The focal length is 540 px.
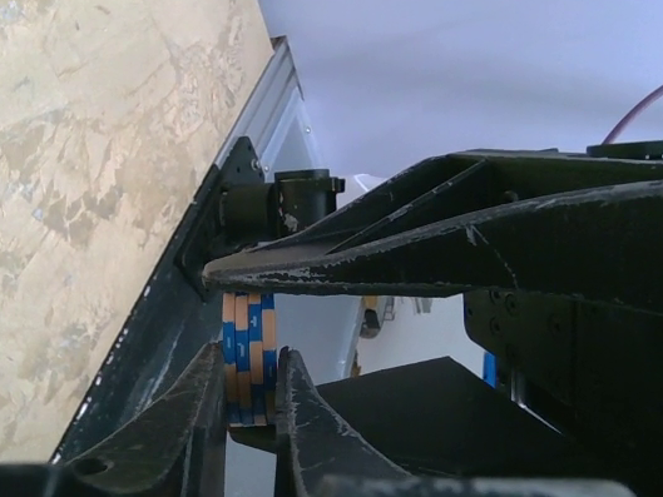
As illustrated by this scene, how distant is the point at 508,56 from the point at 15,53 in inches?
22.85

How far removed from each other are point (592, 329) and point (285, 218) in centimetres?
43.9

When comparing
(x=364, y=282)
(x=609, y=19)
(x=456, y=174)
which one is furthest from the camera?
(x=609, y=19)

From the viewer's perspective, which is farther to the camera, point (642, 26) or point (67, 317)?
point (642, 26)

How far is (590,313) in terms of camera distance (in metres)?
0.121

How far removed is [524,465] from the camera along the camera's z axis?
12.1cm

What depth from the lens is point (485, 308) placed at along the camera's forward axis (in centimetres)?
16.1

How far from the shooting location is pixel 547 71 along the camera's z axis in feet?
2.348

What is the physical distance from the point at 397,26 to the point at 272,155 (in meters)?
0.229

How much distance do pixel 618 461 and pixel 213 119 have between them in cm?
52.9

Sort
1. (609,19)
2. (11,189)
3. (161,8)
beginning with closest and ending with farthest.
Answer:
(11,189) → (161,8) → (609,19)

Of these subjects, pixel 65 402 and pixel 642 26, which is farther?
pixel 642 26

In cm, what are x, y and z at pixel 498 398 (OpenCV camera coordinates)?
(4.3, 3.9, 14.4)

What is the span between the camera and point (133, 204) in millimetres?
445

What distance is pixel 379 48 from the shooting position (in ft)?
2.400

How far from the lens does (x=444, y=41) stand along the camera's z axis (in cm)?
71.0

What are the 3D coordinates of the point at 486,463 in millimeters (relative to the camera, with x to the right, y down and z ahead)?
(34, 48, 122)

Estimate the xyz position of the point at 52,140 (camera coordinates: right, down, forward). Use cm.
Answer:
(-19.6, -7.6, 36.1)

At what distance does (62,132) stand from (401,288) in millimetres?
338

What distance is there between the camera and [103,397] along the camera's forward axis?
0.403 metres

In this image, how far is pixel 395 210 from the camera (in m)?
0.148

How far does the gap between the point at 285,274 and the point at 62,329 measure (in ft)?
0.995

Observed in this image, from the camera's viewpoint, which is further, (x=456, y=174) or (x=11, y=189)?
(x=11, y=189)
